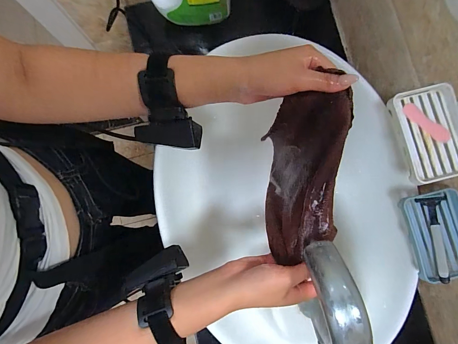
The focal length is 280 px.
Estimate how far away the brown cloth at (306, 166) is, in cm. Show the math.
Opposite edges: (298, 92), (298, 264)
Physical span ~ 23.9 cm
Apparent span = 264 - 92 = 172 px
Distance = focal length * physical span / apparent span = 280 * 23.9 / 172 = 38.9 cm
